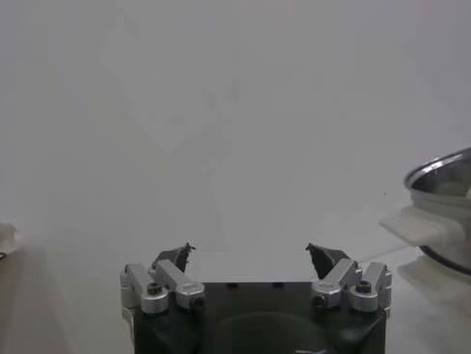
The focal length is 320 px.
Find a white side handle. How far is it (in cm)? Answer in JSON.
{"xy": [420, 228], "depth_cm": 29.8}
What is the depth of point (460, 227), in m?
0.27
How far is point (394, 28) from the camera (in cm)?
63.3
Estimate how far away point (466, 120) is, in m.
0.67
